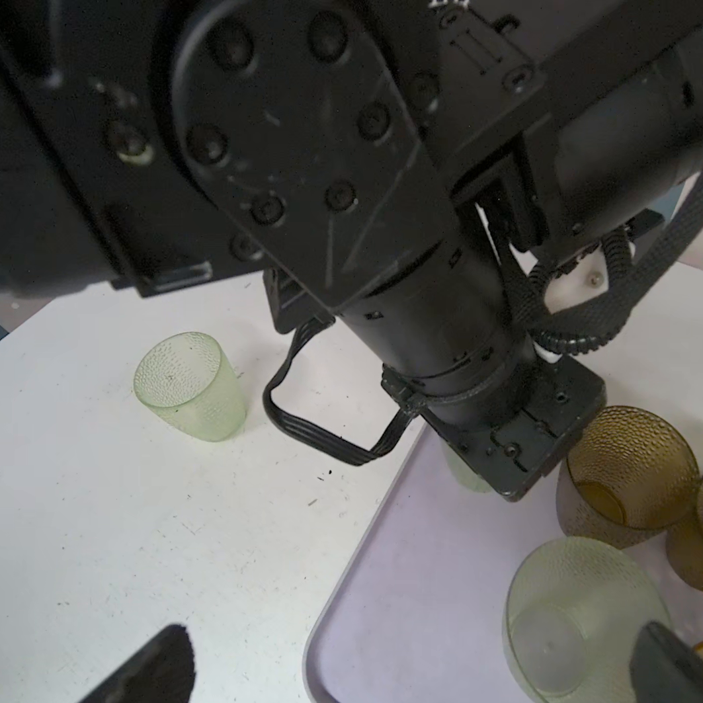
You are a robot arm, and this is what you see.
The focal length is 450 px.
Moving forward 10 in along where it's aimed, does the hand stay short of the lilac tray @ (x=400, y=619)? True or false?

False.

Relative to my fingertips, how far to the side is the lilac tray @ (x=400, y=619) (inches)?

0.3 left

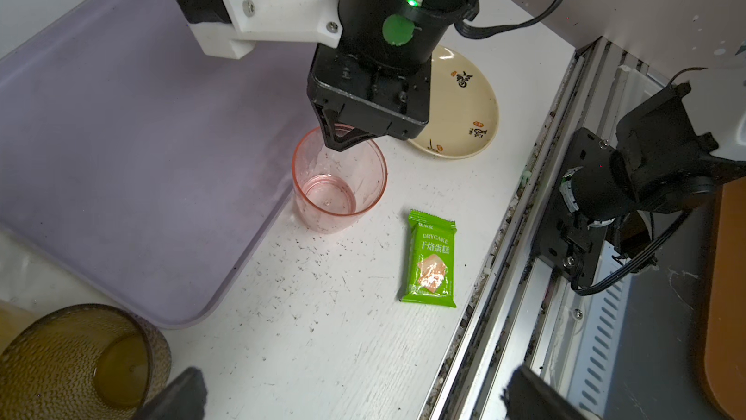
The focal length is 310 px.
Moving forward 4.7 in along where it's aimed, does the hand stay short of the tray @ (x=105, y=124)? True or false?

True.

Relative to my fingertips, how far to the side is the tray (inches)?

8.8 left

